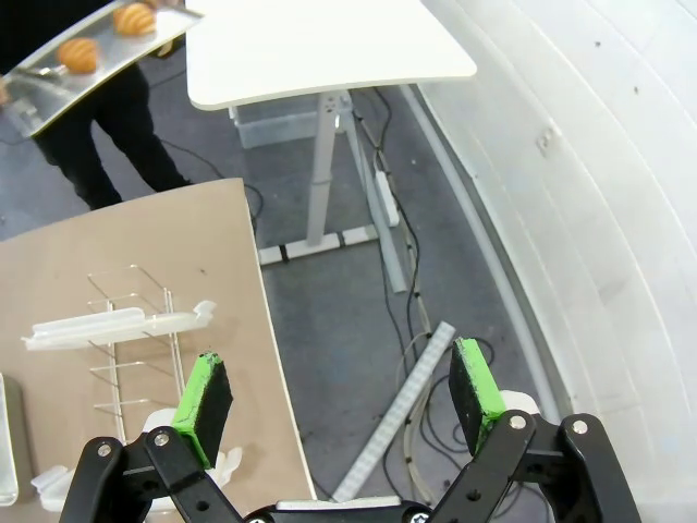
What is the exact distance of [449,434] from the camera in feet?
4.23

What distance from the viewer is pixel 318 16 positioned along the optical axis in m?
0.82

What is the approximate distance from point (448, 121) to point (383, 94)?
53.3 centimetres

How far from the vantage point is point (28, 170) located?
1.64 metres

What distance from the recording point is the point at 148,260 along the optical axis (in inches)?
19.61

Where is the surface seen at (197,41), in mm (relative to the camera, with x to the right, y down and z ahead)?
(-344, -499, 732)

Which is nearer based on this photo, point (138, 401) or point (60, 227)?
point (138, 401)

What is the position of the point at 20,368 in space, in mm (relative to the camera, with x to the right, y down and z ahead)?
(-466, 143, 398)

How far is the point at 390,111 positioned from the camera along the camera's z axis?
1951 millimetres

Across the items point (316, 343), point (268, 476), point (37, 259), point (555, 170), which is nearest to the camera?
point (268, 476)

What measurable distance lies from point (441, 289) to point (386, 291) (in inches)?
8.67

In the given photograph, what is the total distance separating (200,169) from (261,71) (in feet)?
3.68

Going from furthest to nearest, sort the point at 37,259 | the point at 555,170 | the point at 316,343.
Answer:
the point at 316,343 > the point at 555,170 > the point at 37,259

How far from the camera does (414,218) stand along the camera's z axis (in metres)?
1.65

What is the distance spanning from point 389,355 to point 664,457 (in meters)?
1.00

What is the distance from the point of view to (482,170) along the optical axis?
1476 mm

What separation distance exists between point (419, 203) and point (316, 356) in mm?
802

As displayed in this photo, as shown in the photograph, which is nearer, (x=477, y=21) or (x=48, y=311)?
(x=48, y=311)

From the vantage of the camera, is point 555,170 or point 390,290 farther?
point 390,290

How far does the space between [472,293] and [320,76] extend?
1.07 m

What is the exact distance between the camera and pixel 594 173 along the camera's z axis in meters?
0.94

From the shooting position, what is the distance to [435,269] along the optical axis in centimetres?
154.4

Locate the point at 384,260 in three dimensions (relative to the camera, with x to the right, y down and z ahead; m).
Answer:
(0.127, -0.023, 1.543)
